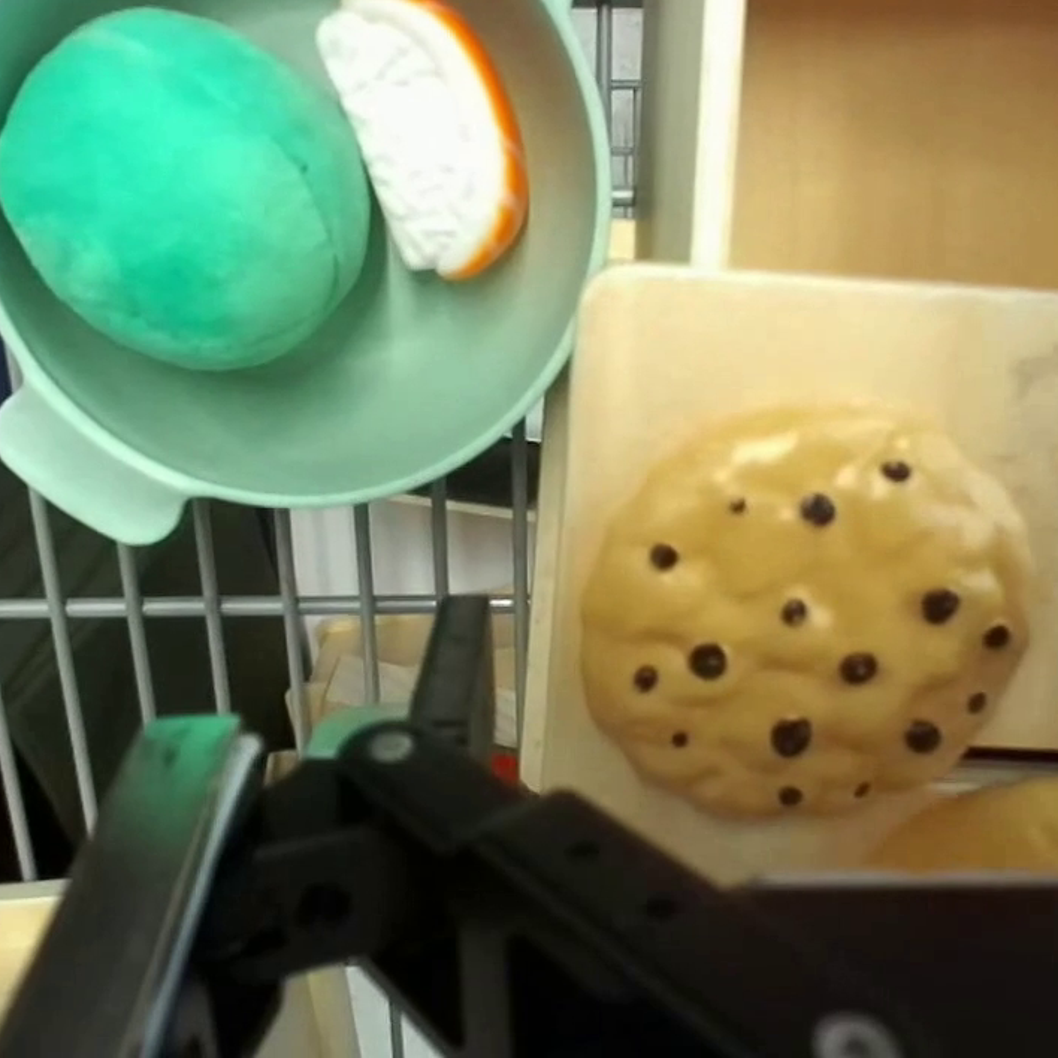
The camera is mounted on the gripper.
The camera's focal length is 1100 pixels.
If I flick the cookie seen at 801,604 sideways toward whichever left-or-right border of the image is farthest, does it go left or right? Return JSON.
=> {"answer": "left"}
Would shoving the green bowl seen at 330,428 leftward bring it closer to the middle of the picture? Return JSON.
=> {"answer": "no"}
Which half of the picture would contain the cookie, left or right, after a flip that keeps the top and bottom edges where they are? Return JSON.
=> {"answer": "left"}
